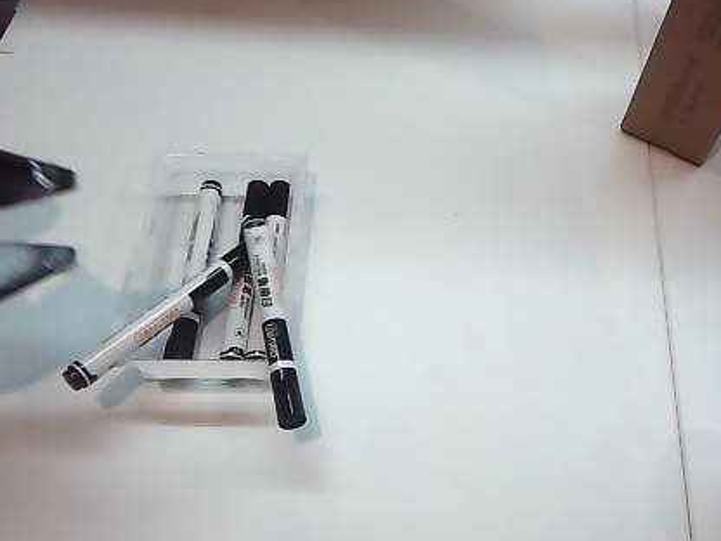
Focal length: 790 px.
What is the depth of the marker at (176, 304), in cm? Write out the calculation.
Actual size ≈ 12.5 cm
Edges: (68, 382), (245, 256)
Size in pixels = √((245 - 68)² + (382 - 256)²) = 217 px
Depth = focal length · actual size / size in pixels = 790 · 12.5 / 217 = 45.5 cm
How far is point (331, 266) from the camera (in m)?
0.529
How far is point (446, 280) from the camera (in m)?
0.526
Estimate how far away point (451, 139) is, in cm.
59.7
